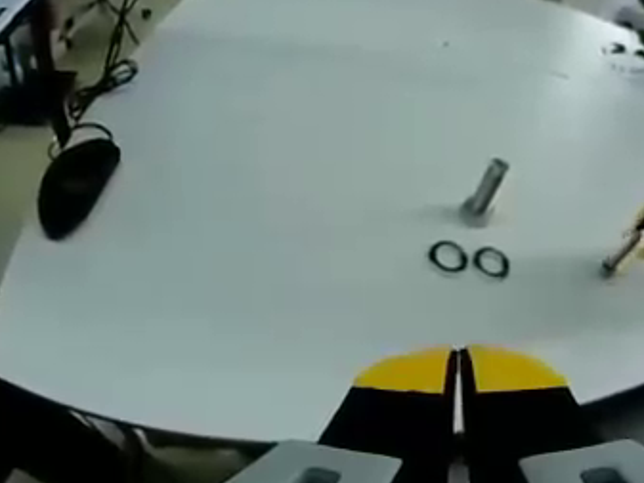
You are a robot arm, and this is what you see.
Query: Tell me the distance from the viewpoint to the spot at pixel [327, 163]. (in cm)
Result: 40.2 cm
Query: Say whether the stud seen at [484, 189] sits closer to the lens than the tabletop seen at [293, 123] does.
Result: yes
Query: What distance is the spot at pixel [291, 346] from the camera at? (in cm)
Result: 28.6 cm
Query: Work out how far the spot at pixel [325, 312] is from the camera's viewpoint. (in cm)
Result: 30.4 cm
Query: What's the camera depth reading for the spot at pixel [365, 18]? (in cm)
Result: 64.4 cm
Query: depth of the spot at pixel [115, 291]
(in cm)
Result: 29.6 cm
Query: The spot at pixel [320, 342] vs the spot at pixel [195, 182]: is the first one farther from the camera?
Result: no
